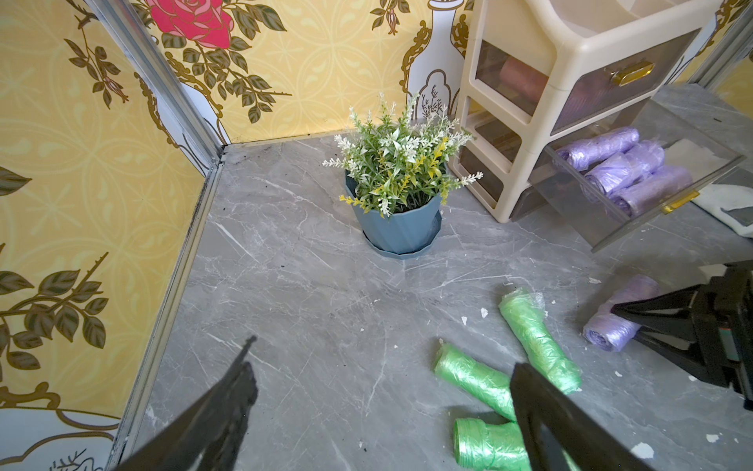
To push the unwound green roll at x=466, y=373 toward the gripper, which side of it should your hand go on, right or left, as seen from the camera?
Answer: right
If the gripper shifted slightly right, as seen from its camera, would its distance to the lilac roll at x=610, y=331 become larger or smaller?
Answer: smaller
